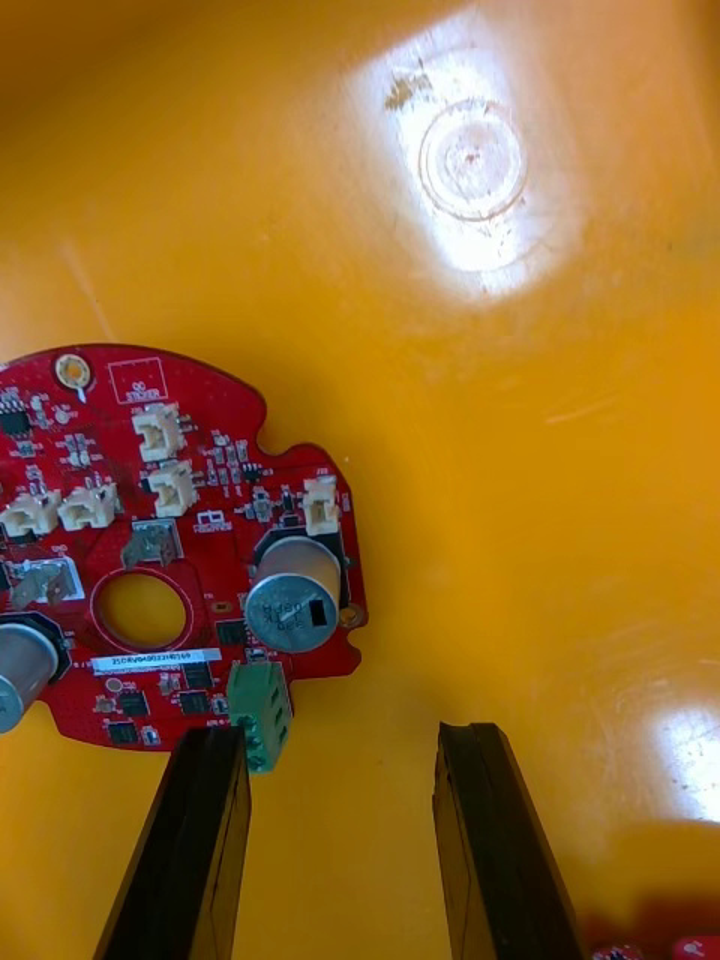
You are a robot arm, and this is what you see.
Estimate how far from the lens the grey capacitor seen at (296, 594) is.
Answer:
~10.0 cm.
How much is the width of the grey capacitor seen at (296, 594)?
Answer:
~1.6 cm.
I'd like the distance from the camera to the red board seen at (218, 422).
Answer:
~10.7 cm.
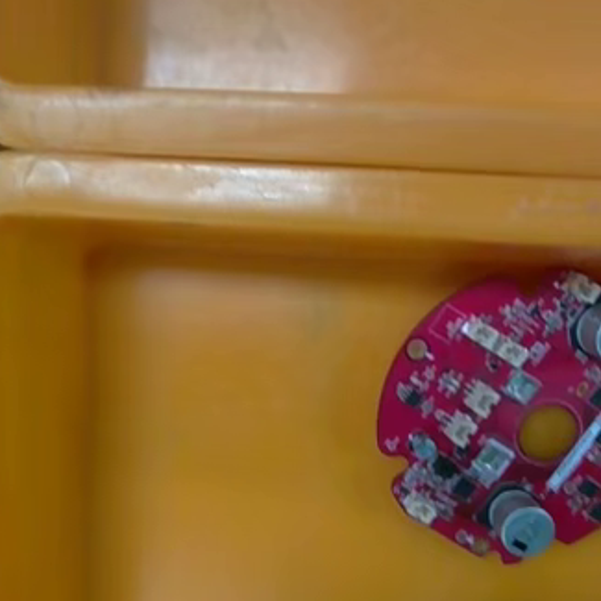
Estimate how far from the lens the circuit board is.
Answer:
~22.2 cm.
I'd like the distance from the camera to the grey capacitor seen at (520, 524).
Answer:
~21.6 cm.
